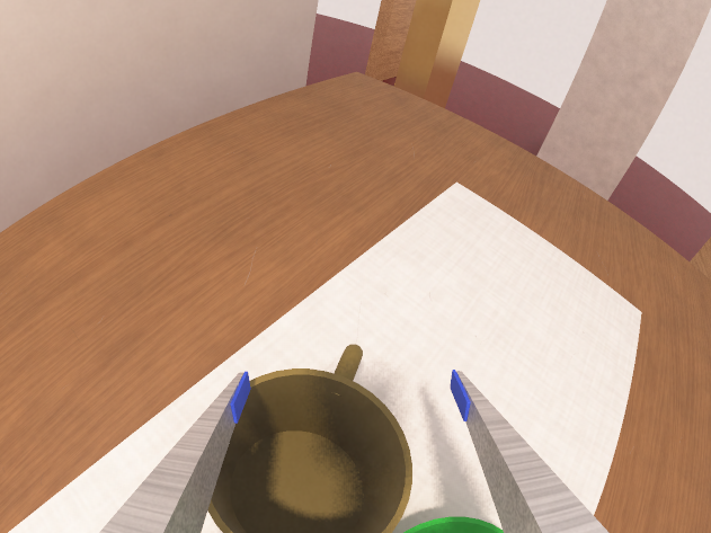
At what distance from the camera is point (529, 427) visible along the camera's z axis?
0.245 m

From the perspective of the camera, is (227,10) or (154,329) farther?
(227,10)

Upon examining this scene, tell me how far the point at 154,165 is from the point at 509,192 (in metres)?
0.446

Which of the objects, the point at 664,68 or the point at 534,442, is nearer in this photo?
the point at 534,442

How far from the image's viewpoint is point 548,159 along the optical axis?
1909 millimetres

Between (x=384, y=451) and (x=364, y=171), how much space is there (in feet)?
1.096

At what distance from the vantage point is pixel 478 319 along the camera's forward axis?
309mm

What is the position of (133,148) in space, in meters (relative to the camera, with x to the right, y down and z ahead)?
(-0.355, -0.190, 0.508)

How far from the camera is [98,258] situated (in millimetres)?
277

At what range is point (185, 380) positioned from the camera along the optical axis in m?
0.227

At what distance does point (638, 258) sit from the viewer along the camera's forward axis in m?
0.439

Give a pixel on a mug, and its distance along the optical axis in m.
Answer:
(313,460), 0.205 m

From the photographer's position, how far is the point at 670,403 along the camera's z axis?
10.88 inches

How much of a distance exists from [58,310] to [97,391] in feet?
0.282

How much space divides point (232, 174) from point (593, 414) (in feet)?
1.394

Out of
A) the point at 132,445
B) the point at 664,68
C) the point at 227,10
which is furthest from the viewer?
the point at 664,68

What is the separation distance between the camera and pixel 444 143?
0.525m

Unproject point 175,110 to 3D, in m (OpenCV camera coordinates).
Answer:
(-0.300, -0.259, 0.539)
